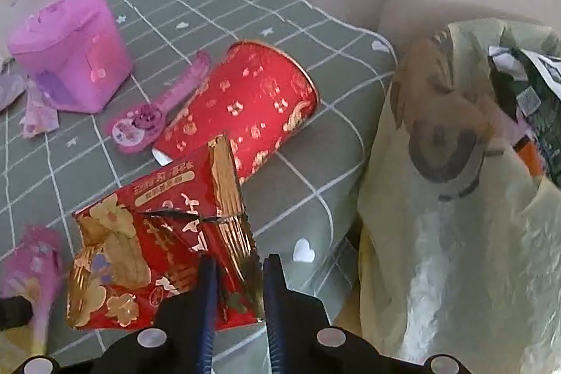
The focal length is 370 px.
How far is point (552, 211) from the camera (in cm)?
9.4
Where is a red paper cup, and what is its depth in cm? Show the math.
Position in the image: (258, 95)
Edge pixels: (201, 85), (278, 148)
Span in the image = √((278 - 201)² + (148 - 85)²) = 99 px
Physical span ≈ 5.5 cm
Depth = focal length × physical span / span in the image = 370 × 5.5 / 99 = 20.6 cm
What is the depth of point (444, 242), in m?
0.143
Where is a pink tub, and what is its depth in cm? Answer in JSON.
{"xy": [68, 46], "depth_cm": 25.5}
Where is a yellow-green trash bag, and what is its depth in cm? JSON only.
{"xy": [495, 268], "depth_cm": 11.9}
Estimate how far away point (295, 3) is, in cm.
34.4
